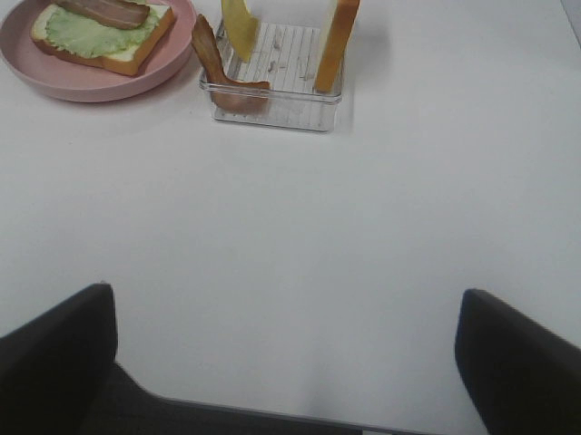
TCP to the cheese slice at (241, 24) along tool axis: 438 millimeters.
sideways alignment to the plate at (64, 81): Left 225 millimeters.
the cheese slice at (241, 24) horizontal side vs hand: Left.
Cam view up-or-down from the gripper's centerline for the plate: Up.
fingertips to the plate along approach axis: 387 millimeters.
